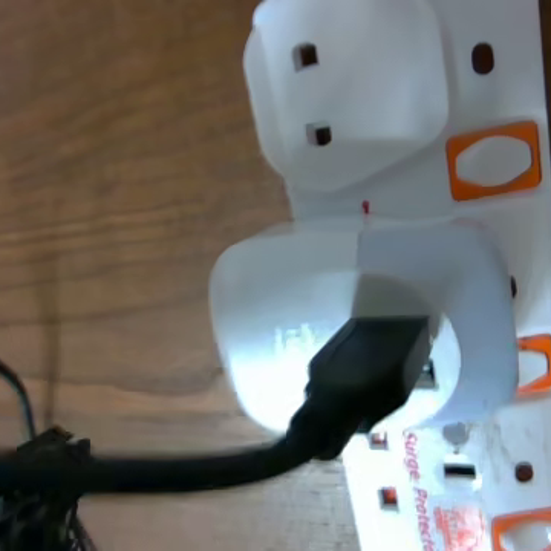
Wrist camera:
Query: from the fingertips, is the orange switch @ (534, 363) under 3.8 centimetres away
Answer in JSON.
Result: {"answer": false}
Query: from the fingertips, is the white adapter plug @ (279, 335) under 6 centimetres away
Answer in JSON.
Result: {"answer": true}
